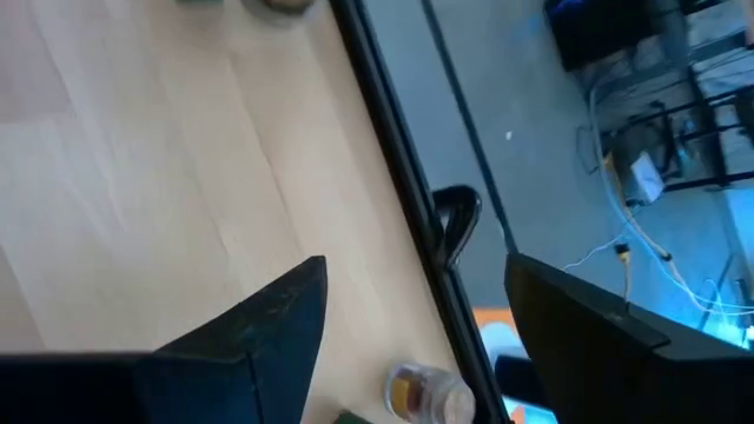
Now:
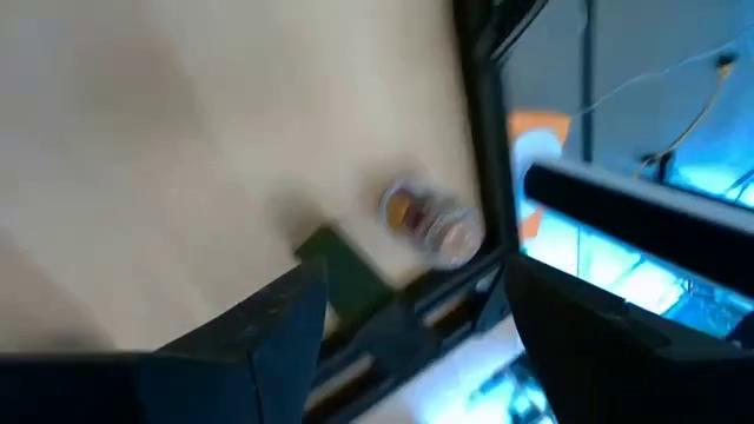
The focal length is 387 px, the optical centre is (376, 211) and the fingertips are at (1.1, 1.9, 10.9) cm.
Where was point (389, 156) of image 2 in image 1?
[386, 344]
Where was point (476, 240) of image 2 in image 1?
[471, 406]
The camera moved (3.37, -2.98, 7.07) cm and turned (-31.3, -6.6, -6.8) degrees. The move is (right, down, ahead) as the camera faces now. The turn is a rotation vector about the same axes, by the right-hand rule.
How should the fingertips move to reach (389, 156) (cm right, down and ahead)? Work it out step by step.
Match in image 1: (386, 344)
Lens distortion: small
With the camera's turn undone = (386, 344) rotated by (31.3, 6.6, 6.8) degrees = (428, 130)
Parallax in x = 428 - 389 = 39 px
Pixels from centre = 428 - 376 = 52 px
Depth = (focal length × move right - pixels from centre × move ahead) / parallax = (387 × 3.37 - 52 × 7.07) / 39 = (1304.19 - 367.64) / 39 = 936.55 / 39 = 24.0 cm
Right of the camera = (x - centre x) × depth / focal length = (389 - 376) × 24.0 / 387 = 0.8 cm
Down from the camera = (y - centre y) × depth / focal length = (156 - 211) × 24.0 / 387 = -3.4 cm
From the fingertips = (right, down, depth) - fingertips = (0.8, -3.4, 24.0) - (1.1, 1.9, 10.9) = (-0.3, -5.3, 13.1) cm
Would closing now pinch that exact spot? no
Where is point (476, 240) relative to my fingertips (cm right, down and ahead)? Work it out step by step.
Match in image 1: (471, 406)
Lens distortion: small
With the camera's turn undone = (471, 406) rotated by (31.3, 6.6, 6.8) degrees = (497, 194)
Parallax in y = 194 - 240 = -46 px
Pixels from centre = 194 - 211 = -17 px
Depth = (focal length × move down - pixels from centre × move ahead) / parallax = (387 × (-2.98) - (-17) × 7.07) / (-46) = (-1153.26 - (-120.19)) / (-46) = -1033.07 / (-46) = 22.5 cm
Right of the camera = (x - centre x) × depth / focal length = (476 - 376) × 22.5 / 387 = 5.8 cm
Down from the camera = (y - centre y) × depth / focal length = (240 - 211) × 22.5 / 387 = 1.7 cm
From the fingertips = (right, down, depth) - fingertips = (5.8, 1.7, 22.5) - (1.1, 1.9, 10.9) = (4.7, -0.2, 11.6) cm
Would closing now pinch that exact spot? no
